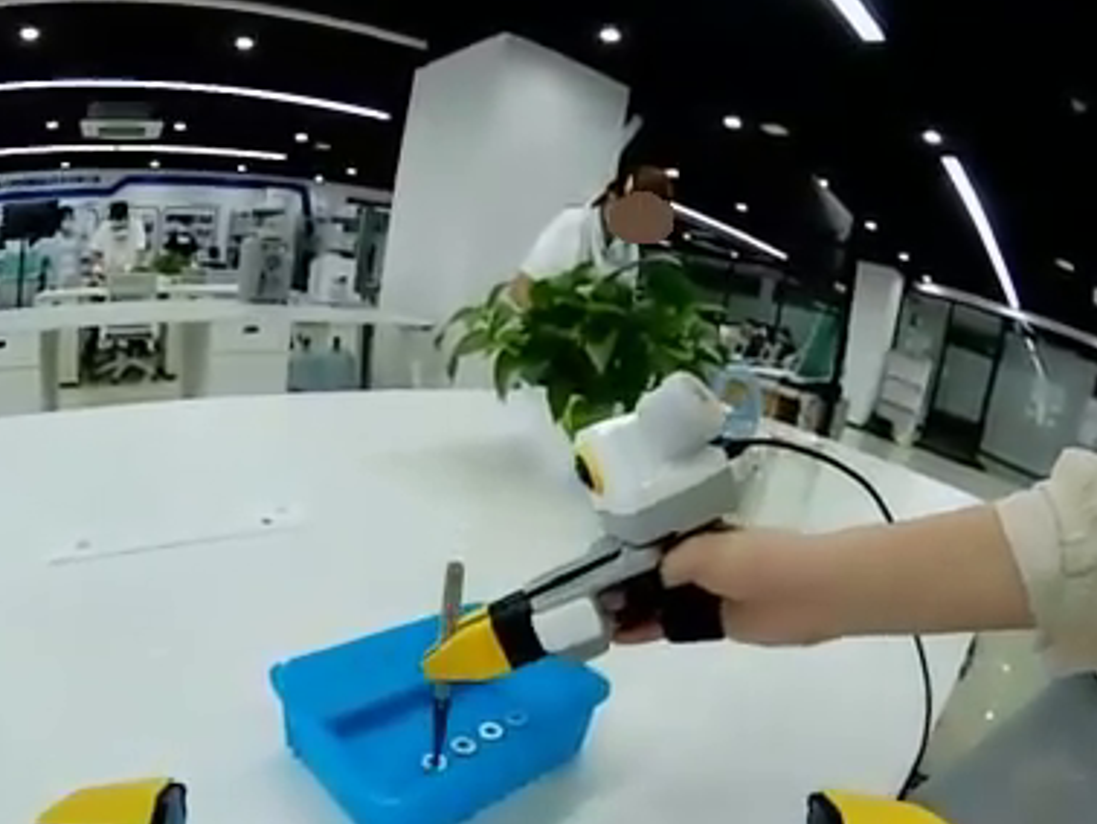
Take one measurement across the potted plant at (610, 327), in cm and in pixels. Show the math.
Real span ≈ 30.8 cm
Endpoints: (493, 379), (695, 291)
Apparent span = √((695 - 493)² + (379 - 291)²) = 220 px
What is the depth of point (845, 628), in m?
0.26
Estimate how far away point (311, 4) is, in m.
2.56
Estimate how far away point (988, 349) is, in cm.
400.1
